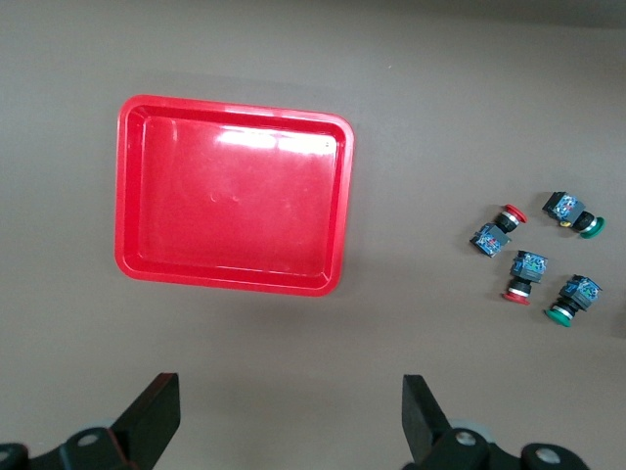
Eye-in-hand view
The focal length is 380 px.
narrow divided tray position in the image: no narrow divided tray visible
red tray pixel: [235, 196]
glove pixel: can't see any glove
